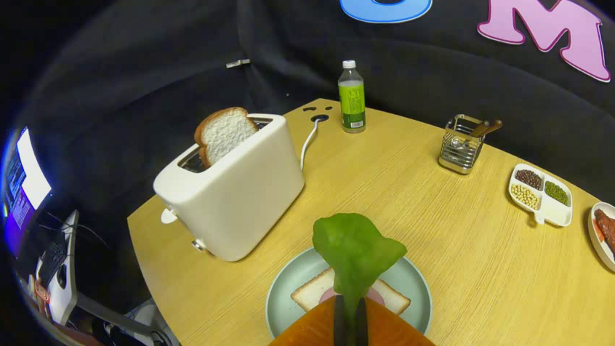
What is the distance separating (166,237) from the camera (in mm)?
425

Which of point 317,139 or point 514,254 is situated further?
point 317,139

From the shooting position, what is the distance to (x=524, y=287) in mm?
189

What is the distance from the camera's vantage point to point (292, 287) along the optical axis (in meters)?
0.273

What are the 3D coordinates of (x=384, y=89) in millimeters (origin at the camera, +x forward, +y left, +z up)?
(662, -219, 302)

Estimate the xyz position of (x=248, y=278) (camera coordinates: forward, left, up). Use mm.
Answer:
(316, 96, -174)

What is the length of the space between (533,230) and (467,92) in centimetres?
41.9

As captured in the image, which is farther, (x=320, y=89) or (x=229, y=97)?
(x=229, y=97)

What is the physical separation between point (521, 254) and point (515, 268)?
0.033 m

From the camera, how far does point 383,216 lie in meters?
0.366

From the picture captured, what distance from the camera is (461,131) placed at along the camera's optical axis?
0.385 metres

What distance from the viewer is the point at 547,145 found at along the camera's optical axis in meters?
0.366

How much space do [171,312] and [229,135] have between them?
339 millimetres

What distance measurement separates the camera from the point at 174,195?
260 mm

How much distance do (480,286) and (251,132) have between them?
417 millimetres

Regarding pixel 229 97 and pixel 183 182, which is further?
pixel 229 97

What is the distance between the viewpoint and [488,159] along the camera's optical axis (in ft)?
1.398

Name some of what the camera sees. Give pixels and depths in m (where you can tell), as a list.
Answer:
- slice [224, 134]: 0.334 m
- green label [351, 97]: 0.538 m
- leafy greens [354, 249]
- bread [318, 290]: 0.250 m
- plate [416, 286]: 0.232 m
- toaster [234, 190]: 0.304 m
